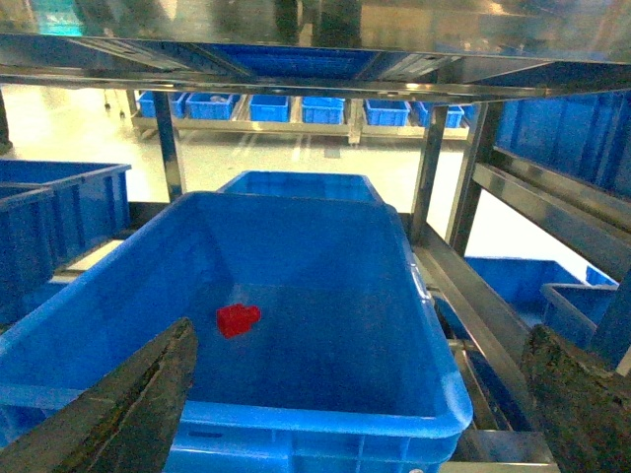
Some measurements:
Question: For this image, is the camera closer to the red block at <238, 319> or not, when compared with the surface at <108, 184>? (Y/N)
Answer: Y.

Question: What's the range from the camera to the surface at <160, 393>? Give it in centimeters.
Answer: Around 8.4 centimeters.

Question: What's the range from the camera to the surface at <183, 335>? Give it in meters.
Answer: Close to 0.095 meters.

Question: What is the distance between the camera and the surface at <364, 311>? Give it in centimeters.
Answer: 63.2 centimeters from the camera.

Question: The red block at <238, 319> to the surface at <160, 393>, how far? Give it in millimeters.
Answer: Just about 491 millimeters.

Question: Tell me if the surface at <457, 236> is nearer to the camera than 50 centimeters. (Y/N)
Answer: N.

